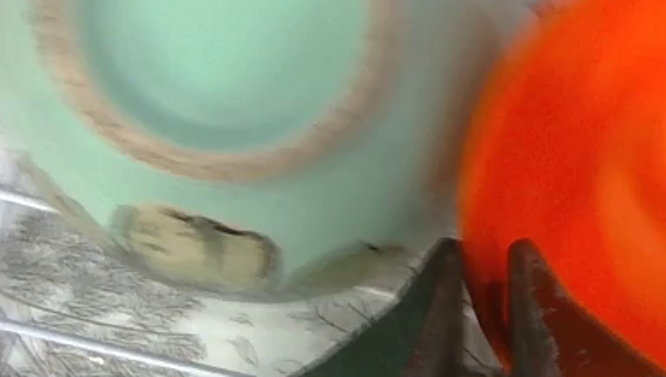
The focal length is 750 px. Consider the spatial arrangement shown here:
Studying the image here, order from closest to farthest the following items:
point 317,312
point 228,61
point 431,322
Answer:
point 431,322
point 228,61
point 317,312

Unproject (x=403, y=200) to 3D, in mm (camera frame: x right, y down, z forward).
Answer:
(13, 2, 137)

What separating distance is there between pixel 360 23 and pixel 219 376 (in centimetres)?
12.9

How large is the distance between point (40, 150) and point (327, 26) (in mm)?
52

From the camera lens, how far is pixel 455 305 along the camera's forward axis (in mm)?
115

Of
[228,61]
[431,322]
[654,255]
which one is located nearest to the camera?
[431,322]

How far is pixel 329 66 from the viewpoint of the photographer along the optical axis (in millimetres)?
119

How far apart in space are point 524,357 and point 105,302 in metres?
0.147

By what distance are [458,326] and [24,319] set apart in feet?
0.456

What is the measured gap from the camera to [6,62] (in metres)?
0.122

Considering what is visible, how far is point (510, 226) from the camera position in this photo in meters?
0.134

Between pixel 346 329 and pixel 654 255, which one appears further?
pixel 346 329

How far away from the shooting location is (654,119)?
0.461 feet

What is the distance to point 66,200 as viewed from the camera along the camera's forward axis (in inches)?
5.62

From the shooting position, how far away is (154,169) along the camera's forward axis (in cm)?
12.8

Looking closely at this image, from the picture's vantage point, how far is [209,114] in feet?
0.400

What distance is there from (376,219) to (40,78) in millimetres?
58

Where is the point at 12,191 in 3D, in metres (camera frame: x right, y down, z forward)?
(-0.080, 0.001, 0.210)

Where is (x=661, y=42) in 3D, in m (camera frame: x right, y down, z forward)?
(0.061, -0.027, 0.129)

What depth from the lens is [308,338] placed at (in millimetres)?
214

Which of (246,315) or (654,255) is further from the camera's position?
(246,315)

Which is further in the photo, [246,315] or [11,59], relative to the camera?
[246,315]

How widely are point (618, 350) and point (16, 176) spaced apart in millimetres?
170
